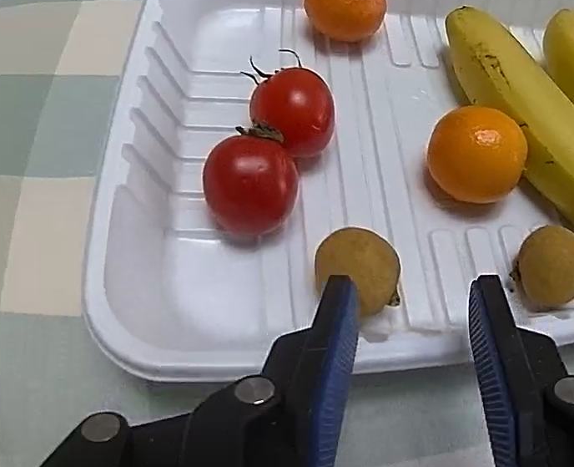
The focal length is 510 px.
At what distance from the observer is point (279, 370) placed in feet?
0.304

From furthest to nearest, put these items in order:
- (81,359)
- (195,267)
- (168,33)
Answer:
(168,33) → (195,267) → (81,359)

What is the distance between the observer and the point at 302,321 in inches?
7.03

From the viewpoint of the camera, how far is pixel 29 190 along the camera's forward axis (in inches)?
7.59

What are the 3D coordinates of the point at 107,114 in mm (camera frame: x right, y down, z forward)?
(-81, -49, 215)

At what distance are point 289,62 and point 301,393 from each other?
18.7 cm

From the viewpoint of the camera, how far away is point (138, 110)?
0.597 feet

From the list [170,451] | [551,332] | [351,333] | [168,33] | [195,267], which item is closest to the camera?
[170,451]

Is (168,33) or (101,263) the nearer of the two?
(101,263)

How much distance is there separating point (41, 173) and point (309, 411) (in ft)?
0.544

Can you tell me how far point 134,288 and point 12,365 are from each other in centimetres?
5.9

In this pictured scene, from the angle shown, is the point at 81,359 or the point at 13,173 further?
the point at 13,173

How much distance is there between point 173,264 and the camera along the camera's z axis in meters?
0.186

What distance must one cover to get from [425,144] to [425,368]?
0.099 m

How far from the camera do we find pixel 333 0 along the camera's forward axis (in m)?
0.222

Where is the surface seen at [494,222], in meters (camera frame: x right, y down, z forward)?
(0.085, -0.003, 0.200)

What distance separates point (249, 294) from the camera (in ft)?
0.599

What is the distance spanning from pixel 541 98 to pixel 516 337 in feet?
0.449

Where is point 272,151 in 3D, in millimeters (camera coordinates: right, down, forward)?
(-5, -27, 174)

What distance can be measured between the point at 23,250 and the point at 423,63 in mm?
203

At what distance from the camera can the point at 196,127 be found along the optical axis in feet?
0.707

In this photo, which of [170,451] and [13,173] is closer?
[170,451]

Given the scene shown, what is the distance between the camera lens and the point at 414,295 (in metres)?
0.184
